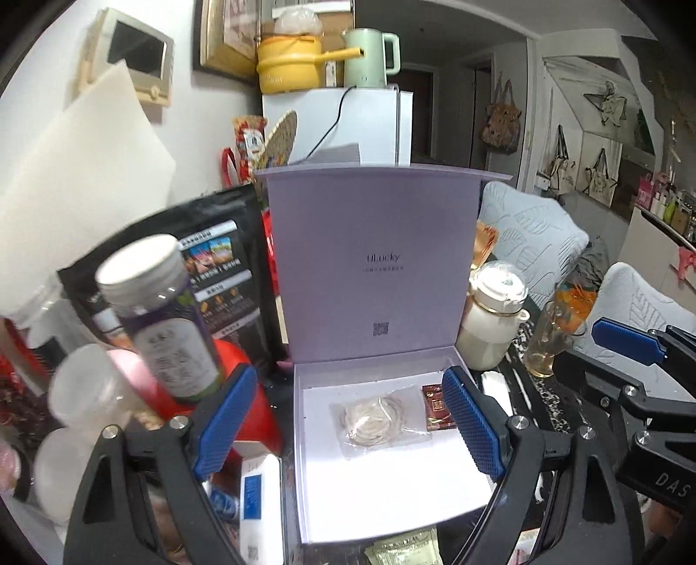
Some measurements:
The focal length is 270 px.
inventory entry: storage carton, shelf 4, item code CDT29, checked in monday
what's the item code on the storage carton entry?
CDT29
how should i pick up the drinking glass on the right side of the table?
gently, around its sides
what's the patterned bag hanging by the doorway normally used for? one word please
carrying
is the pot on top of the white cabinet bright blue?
no, it's yellow
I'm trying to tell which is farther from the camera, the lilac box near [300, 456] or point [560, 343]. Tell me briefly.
Point [560, 343] is farther.
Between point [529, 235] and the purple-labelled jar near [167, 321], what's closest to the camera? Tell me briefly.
the purple-labelled jar near [167, 321]
